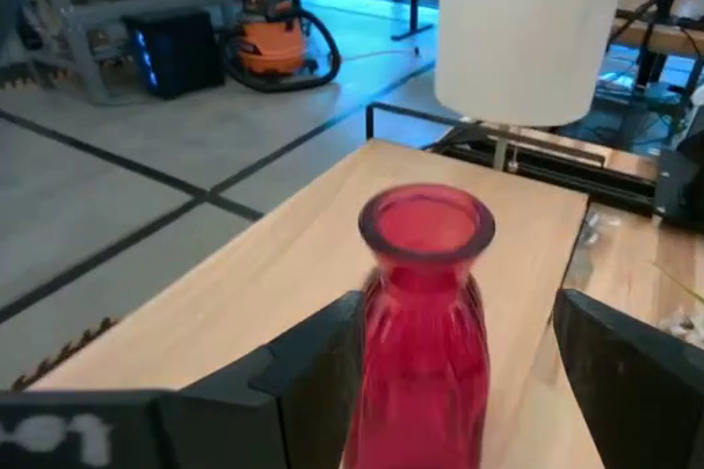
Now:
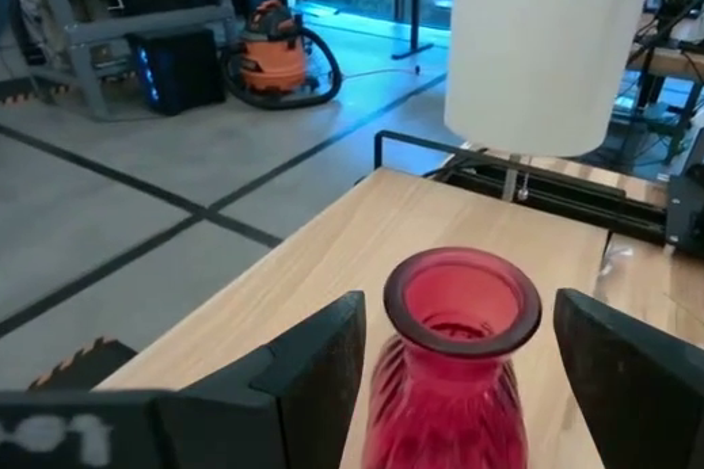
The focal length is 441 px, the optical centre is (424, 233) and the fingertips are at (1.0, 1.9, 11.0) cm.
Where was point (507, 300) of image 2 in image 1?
[467, 225]
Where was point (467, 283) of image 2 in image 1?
[433, 216]
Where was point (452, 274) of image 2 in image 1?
[419, 208]
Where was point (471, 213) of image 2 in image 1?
[458, 180]
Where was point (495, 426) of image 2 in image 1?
[460, 344]
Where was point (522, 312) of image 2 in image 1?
[479, 229]
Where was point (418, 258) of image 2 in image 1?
[389, 192]
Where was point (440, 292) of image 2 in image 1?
[409, 223]
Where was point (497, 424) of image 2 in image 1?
[462, 343]
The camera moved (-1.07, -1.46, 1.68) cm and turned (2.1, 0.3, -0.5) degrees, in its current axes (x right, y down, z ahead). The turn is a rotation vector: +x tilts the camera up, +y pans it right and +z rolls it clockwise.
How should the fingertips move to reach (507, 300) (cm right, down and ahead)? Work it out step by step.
Same point in image 1: (467, 225)
Lens distortion: small
Without the rotation = (467, 225) rotated by (-2.1, -0.3, 0.5) degrees = (465, 242)
Disparity in y = 242 - 300 = -58 px
Pixels from centre = 242 - 233 = 9 px
Depth = (focal length * move down - pixels from centre * move ahead) / disparity = (441 * (-1.46) - 9 * 1.68) / (-58) = (-643.86 - 15.12) / (-58) = -658.98 / (-58) = 11.4 cm
Right of the camera = (x - centre x) * depth / focal length = (507 - 424) * 11.4 / 441 = 2.1 cm
Down from the camera = (y - centre y) * depth / focal length = (300 - 233) * 11.4 / 441 = 1.7 cm
Offset = (right, down, depth) - fingertips = (2.1, 1.7, 11.4) - (1.0, 1.9, 11.0) = (1.1, -0.2, 0.4) cm
Would the fingertips close on that exact spot? yes
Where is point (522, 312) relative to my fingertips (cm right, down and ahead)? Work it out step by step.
Same point in image 1: (479, 229)
Lens distortion: small
Without the rotation = (479, 229) rotated by (-2.1, -0.3, 0.5) degrees = (477, 246)
Disparity in y = 246 - 312 = -66 px
Pixels from centre = 246 - 233 = 13 px
Depth = (focal length * move down - pixels from centre * move ahead) / disparity = (441 * (-1.46) - 13 * 1.68) / (-66) = (-643.86 - 21.84) / (-66) = -665.7 / (-66) = 10.1 cm
Right of the camera = (x - centre x) * depth / focal length = (522 - 424) * 10.1 / 441 = 2.2 cm
Down from the camera = (y - centre y) * depth / focal length = (312 - 233) * 10.1 / 441 = 1.8 cm
Offset = (right, down, depth) - fingertips = (2.2, 1.8, 10.1) - (1.0, 1.9, 11.0) = (1.2, -0.1, -0.9) cm
Would the fingertips close on that exact spot? yes
